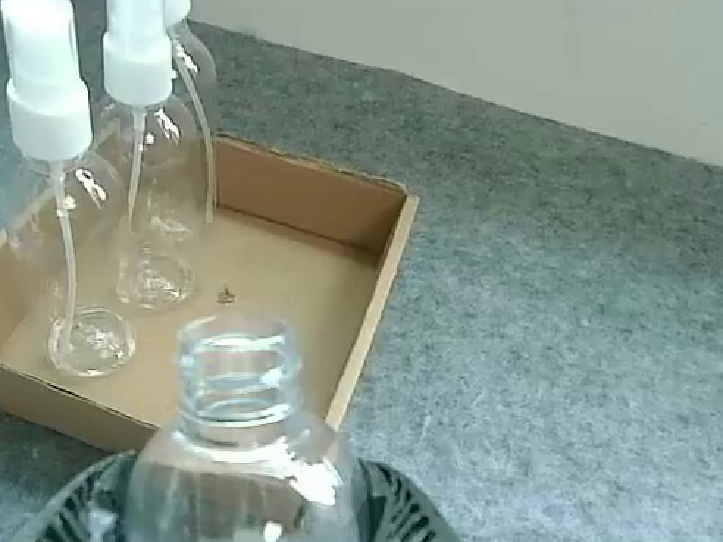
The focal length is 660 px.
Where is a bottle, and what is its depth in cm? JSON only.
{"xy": [65, 197], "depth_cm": 21.0}
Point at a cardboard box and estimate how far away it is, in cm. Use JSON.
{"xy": [306, 241], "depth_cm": 33.1}
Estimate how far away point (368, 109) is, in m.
0.41
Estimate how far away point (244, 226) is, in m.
0.33
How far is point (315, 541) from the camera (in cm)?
10.1
